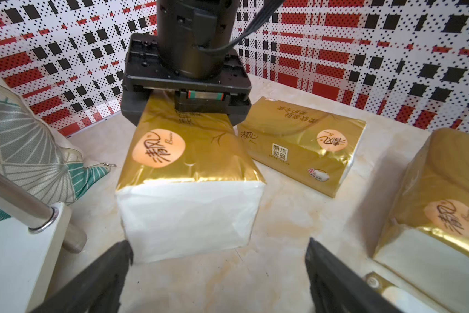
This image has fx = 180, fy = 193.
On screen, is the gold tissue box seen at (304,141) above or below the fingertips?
above
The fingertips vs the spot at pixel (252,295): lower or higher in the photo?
higher
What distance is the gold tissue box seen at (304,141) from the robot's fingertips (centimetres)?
19.0 centimetres
